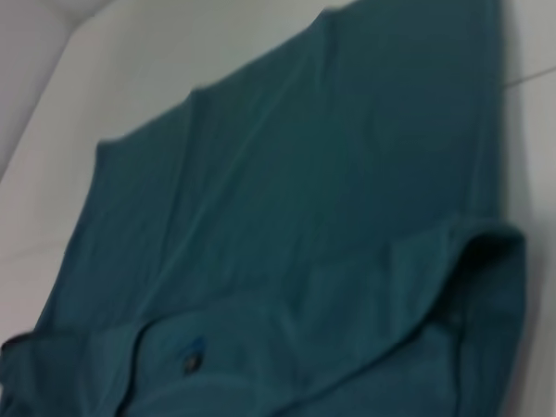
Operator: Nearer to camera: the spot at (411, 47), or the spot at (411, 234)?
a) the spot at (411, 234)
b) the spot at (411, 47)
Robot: a)
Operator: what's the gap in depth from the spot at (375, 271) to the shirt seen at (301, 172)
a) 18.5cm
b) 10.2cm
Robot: b)
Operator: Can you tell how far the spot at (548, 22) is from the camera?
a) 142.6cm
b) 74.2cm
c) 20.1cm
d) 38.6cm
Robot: d)
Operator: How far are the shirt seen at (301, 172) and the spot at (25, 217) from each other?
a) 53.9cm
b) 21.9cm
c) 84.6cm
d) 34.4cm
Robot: a)
